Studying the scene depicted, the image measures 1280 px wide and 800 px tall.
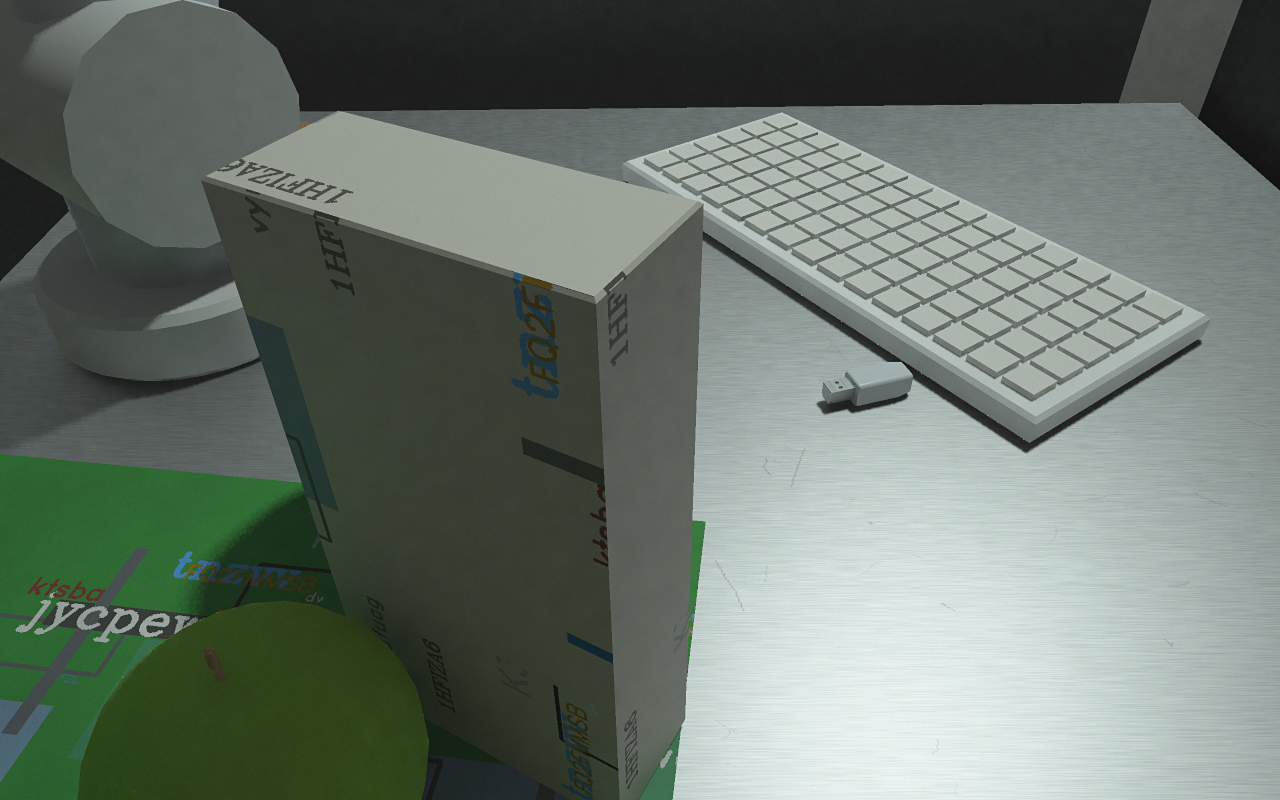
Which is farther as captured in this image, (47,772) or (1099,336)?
(1099,336)

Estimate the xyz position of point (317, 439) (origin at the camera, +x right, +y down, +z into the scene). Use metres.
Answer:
(-0.078, 0.010, 0.228)

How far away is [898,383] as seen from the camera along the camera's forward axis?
41.2 cm

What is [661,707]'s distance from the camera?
26.6cm

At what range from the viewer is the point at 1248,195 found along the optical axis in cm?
56.3

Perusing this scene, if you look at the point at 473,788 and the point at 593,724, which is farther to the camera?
the point at 473,788

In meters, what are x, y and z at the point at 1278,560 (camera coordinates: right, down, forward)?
(0.234, 0.059, 0.344)

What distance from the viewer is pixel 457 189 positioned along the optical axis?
18.5 cm

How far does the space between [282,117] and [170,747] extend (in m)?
0.294

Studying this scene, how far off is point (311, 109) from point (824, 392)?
1.862 ft

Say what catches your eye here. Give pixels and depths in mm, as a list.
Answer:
- plug (869, 384): 408 mm
- keyboard (925, 271): 473 mm

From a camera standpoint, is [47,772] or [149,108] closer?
[47,772]

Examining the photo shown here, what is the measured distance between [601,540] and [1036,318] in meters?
0.317

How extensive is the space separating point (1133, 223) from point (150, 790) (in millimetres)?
545

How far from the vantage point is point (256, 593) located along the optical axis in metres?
0.336

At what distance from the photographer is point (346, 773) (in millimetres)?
217

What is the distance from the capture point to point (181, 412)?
41.6 centimetres

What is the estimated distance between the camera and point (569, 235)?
17.1cm
